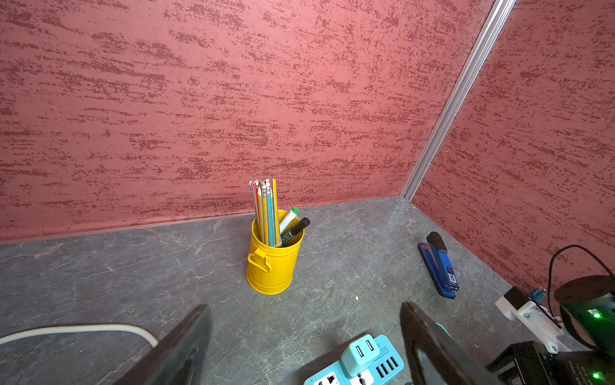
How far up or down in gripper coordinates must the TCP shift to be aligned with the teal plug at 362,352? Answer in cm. Go 21.8 cm down.
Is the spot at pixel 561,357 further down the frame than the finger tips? Yes.
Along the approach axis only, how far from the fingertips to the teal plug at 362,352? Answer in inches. Approximately 4.0 in.
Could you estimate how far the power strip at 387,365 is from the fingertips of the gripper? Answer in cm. It measures 32.0 cm.
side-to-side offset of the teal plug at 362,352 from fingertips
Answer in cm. Should be 7.5 cm to the right.
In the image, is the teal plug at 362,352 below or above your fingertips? In the image, the teal plug at 362,352 is below the fingertips.
